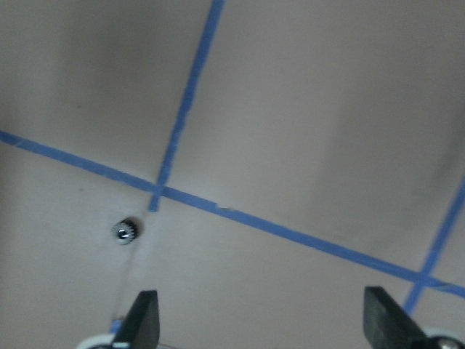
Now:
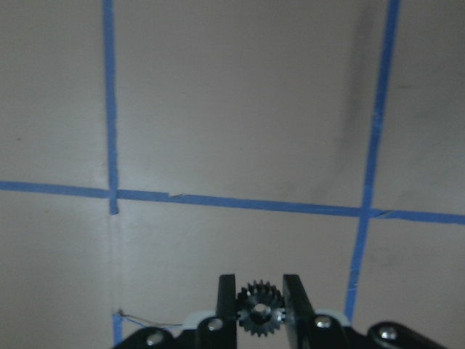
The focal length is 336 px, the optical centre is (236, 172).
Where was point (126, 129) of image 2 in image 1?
[192, 126]
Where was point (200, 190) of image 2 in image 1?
[251, 209]
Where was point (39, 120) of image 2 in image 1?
[105, 93]
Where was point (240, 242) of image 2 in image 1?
[278, 276]
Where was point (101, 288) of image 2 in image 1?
[113, 287]
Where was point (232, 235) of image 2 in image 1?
[271, 267]
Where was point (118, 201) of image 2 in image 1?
[161, 198]
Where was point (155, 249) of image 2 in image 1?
[184, 260]
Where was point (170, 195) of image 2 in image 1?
[218, 206]
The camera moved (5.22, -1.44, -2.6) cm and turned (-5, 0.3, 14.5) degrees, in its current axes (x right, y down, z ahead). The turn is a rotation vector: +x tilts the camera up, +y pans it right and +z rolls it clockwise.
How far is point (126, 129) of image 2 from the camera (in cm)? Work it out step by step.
Same point in image 1: (192, 126)
Lens distortion: small
Without the rotation = (192, 126) rotated by (5, -0.3, -14.5) degrees = (176, 109)
Shift in x = 176 − 126 = 50 px
Pixels from centre = 176 − 236 = -60 px
Depth = (focal length × move right − pixels from centre × move ahead) ÷ shift = (336 × 5.22 − (-60) × (-2.6)) ÷ 50 = (1753.92 − 156) ÷ 50 = 1597.92 ÷ 50 = 32.0 cm
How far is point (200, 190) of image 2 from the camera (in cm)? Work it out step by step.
Same point in image 1: (251, 209)
Lens distortion: small
Without the rotation = (251, 209) rotated by (5, -0.3, -14.5) degrees = (254, 175)
Shift in x = 254 − 200 = 54 px
Pixels from centre = 254 − 236 = 18 px
Depth = (focal length × move right − pixels from centre × move ahead) ÷ shift = (336 × 5.22 − 18 × (-2.6)) ÷ 54 = (1753.92 − (-46.8)) ÷ 54 = 1800.72 ÷ 54 = 33.3 cm
